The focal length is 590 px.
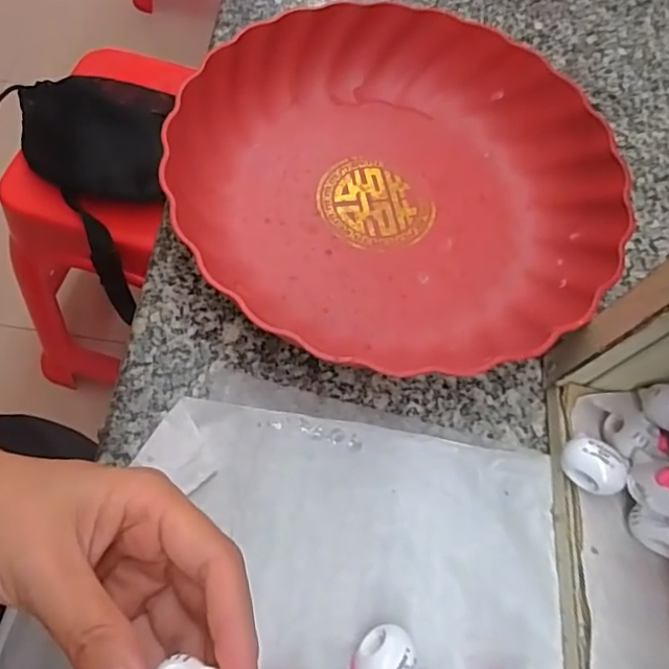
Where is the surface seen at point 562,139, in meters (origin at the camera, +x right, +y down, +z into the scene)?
(0.133, -0.117, 0.363)

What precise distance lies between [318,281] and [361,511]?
122mm

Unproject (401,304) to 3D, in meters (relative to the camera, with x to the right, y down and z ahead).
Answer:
(0.035, -0.018, 0.331)

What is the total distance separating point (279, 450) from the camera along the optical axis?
28.7 cm

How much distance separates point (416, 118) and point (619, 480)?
242mm

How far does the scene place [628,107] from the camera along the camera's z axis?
1.397ft

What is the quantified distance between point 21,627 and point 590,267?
315 mm

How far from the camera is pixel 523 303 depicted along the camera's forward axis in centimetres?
33.1

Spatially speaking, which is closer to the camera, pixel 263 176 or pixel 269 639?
pixel 269 639

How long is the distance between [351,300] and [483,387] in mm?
81

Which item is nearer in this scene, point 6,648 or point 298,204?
point 6,648

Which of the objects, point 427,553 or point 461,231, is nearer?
point 427,553

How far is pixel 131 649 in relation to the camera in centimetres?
16.8

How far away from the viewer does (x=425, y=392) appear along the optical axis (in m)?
0.315

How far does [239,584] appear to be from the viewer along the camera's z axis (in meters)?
0.179

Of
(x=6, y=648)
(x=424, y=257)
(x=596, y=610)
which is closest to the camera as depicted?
(x=6, y=648)

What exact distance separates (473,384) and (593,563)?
9.1 cm

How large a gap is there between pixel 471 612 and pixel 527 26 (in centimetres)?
40.2

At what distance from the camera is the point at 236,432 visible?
0.936ft

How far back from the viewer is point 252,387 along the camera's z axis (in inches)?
11.88

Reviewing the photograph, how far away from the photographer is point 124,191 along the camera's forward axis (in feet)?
1.942

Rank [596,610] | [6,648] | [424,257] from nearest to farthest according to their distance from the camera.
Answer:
1. [6,648]
2. [596,610]
3. [424,257]

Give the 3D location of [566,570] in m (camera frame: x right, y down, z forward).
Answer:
(0.097, 0.100, 0.283)
